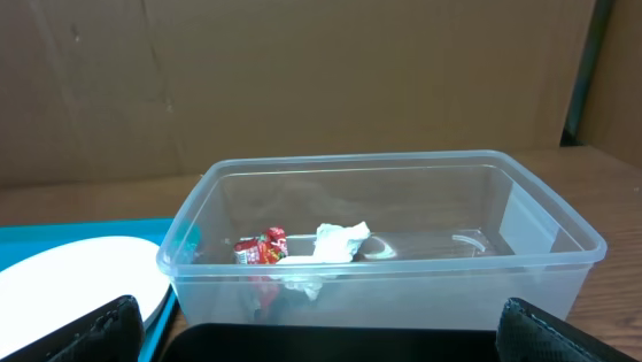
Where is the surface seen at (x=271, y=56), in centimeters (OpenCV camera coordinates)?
(-7.1, -17.9, 53.6)

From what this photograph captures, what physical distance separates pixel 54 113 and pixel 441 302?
594 mm

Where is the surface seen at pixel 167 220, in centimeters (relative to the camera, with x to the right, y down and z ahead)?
(-18.7, 4.7, 45.0)

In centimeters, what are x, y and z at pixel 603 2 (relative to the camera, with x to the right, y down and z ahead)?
(41.3, -26.0, 54.2)

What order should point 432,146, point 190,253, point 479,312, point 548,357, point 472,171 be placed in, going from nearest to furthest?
point 548,357 < point 479,312 < point 190,253 < point 472,171 < point 432,146

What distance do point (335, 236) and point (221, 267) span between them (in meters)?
0.154

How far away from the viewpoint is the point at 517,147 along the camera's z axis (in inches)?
24.52

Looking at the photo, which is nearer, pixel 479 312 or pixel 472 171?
pixel 479 312

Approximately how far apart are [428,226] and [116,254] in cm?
34.5

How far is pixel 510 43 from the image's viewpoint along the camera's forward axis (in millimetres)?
548

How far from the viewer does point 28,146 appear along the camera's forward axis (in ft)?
1.871

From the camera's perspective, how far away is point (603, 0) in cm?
54.0

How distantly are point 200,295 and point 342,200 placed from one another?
0.200 m

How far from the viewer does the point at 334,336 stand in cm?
25.2

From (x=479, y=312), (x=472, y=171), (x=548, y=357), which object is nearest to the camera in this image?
(x=548, y=357)

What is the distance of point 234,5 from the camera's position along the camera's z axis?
19.79 inches

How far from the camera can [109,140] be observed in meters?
0.575

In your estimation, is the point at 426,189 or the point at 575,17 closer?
the point at 426,189

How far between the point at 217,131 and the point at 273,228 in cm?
22.7

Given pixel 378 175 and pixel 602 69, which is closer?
pixel 378 175

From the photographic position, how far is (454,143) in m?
0.614

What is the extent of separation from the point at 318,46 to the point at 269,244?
0.302 meters

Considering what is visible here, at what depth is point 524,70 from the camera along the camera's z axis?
568mm
